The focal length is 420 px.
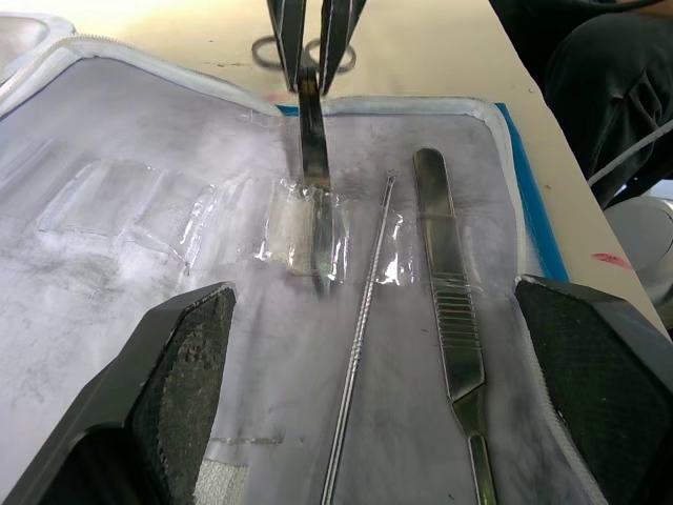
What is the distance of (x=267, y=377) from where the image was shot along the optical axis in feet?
0.299

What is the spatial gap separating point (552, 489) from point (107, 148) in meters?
0.150

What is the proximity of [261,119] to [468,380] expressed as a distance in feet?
0.401

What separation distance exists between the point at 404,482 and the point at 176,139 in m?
0.126

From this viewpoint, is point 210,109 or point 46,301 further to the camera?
point 210,109

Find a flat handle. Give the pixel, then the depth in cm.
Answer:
[446, 305], 10.3 cm

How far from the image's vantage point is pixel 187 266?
10.9 cm

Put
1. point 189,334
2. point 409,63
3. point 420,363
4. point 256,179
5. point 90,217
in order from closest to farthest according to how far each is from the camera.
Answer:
point 189,334 → point 420,363 → point 90,217 → point 256,179 → point 409,63

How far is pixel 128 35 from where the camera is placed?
24.9 cm

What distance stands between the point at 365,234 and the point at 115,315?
68mm

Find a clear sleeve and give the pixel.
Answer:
[307,233]

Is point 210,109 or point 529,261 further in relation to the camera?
point 210,109

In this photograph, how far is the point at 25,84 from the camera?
16.8cm

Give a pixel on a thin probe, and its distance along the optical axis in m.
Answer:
(363, 316), 0.102 m

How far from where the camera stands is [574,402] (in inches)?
2.97

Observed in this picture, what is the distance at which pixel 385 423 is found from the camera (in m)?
0.085

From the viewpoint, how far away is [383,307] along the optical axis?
0.104 meters

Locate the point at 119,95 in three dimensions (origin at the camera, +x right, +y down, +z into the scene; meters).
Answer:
(-0.082, -0.059, 0.156)

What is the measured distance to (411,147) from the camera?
0.150 metres

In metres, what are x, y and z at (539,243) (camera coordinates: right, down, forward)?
(0.059, -0.002, 0.119)
